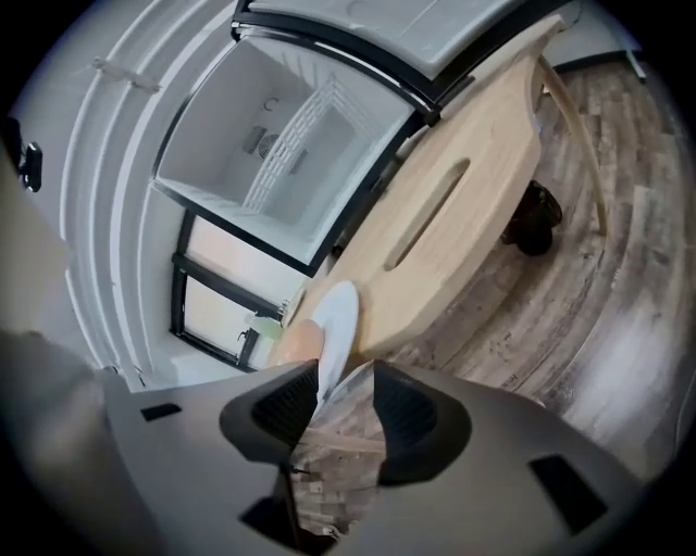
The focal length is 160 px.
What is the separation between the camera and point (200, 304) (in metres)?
1.17

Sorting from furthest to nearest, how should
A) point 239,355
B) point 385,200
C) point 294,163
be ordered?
point 239,355
point 294,163
point 385,200

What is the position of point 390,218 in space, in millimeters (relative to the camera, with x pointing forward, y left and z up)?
(190, -52, 76)

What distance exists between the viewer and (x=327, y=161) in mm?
412

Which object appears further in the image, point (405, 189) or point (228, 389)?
point (405, 189)

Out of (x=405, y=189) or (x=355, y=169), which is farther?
(x=355, y=169)

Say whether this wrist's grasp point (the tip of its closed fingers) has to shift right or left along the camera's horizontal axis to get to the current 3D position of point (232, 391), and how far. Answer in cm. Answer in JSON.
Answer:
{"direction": "left", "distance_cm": 4.0}

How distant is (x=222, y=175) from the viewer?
0.38 meters

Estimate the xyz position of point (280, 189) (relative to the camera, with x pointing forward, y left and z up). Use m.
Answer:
(0.428, 0.201, 0.270)

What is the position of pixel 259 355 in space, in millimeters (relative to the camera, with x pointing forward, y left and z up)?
(1431, 879, -738)

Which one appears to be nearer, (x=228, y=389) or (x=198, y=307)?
(x=228, y=389)

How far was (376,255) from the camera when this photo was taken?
0.576 ft

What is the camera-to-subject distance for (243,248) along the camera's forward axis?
41.72 inches

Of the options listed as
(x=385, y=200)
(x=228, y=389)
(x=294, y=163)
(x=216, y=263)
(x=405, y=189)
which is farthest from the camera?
(x=216, y=263)

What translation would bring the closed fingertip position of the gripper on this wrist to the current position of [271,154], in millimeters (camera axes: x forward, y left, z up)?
(149, 142, 299)

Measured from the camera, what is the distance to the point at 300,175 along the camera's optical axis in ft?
1.38

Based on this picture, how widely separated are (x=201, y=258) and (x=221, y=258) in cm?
20.1

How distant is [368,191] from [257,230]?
0.736 feet

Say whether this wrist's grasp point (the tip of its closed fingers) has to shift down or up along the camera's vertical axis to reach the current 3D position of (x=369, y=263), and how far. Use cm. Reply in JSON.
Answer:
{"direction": "up", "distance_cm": 7.3}

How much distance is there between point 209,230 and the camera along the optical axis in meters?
0.98

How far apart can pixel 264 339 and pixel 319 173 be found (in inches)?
55.81

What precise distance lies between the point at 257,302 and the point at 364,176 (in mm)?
1211

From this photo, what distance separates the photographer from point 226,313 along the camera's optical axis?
4.048 ft

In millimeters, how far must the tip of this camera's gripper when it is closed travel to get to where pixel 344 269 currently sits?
174

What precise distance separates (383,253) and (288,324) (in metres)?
0.44

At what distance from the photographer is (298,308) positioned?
0.47m

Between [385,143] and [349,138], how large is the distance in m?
0.23
